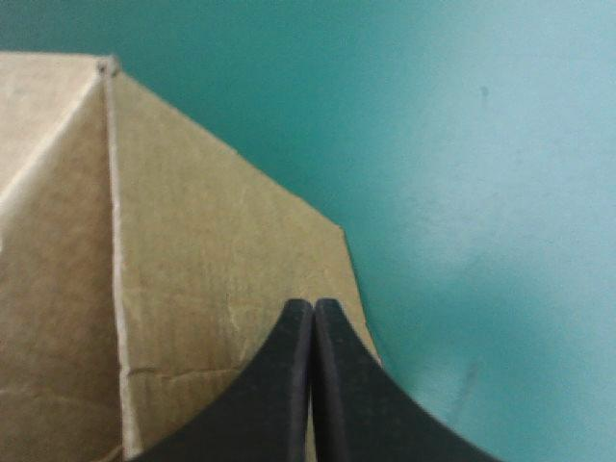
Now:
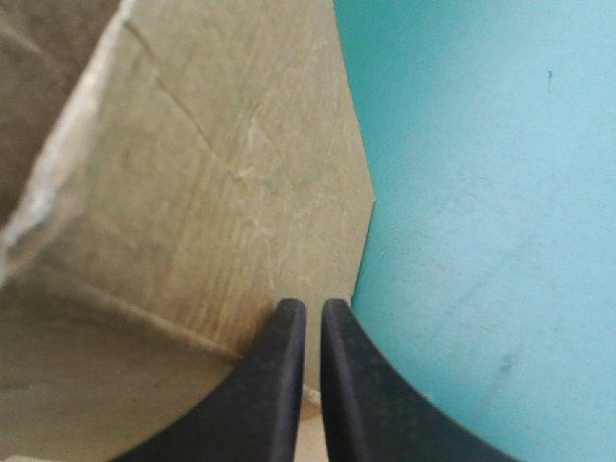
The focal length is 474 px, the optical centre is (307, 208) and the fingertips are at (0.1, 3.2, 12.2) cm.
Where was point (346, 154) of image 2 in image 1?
[303, 233]
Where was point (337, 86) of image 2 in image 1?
[270, 198]
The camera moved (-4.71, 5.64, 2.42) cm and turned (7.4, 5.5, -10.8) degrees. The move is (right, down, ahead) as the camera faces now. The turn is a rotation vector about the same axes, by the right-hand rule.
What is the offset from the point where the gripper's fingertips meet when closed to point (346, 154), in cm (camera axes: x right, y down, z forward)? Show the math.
Match in image 1: (303, 233)
Lens distortion: small
With the camera's turn undone = (303, 233) rotated by (-7.4, -5.5, 10.8) degrees = (247, 290)
Shift in y = 290 - 154 = 136 px
Pixels from centre = 290 - 208 = 82 px
Depth = (focal length * move down - pixels from centre * move ahead) / shift = (474 * 5.64 - 82 * 2.42) / 136 = (2673.36 - 198.44) / 136 = 2474.92 / 136 = 18.2 cm
Right of the camera = (x - centre x) * depth / focal length = (346 - 307) * 18.2 / 474 = 1.5 cm
Down from the camera = (y - centre y) * depth / focal length = (154 - 208) * 18.2 / 474 = -2.1 cm
Offset = (right, down, depth) - fingertips = (1.5, -2.1, 18.2) - (0.1, 3.2, 12.2) = (1.4, -5.3, 6.0) cm
Is that point where the fingertips would close? no
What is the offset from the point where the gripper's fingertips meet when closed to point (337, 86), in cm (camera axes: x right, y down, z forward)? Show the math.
Match in image 1: (270, 198)
Lens distortion: small
With the camera's turn undone = (270, 198) rotated by (-7.4, -5.5, 10.8) degrees = (220, 248)
Shift in y = 248 - 86 = 162 px
Pixels from centre = 248 - 208 = 40 px
Depth = (focal length * move down - pixels from centre * move ahead) / shift = (474 * 5.64 - 40 * 2.42) / 162 = (2673.36 - 96.8) / 162 = 2576.56 / 162 = 15.9 cm
Right of the camera = (x - centre x) * depth / focal length = (337 - 307) * 15.9 / 474 = 1.0 cm
Down from the camera = (y - centre y) * depth / focal length = (86 - 208) * 15.9 / 474 = -4.1 cm
Offset = (right, down, depth) - fingertips = (1.0, -4.1, 15.9) - (0.1, 3.2, 12.2) = (0.9, -7.3, 3.7) cm
Is that point where the fingertips would close? no
